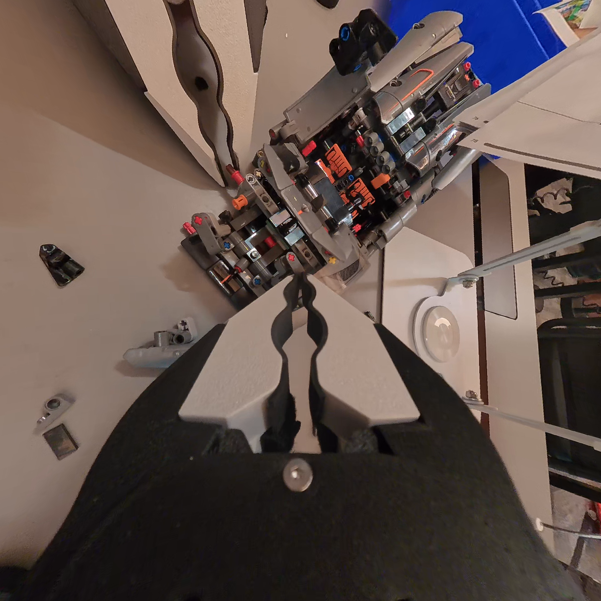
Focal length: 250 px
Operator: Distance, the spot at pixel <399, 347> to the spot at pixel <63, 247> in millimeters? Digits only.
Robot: 183
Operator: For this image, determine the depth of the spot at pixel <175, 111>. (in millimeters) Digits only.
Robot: 147
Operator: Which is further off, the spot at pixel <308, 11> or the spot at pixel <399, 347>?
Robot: spot at pixel <308, 11>
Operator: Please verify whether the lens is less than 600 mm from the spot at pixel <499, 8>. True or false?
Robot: True.
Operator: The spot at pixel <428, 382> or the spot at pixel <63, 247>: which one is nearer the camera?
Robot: spot at pixel <428, 382>
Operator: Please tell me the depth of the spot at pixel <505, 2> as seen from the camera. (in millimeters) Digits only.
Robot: 255
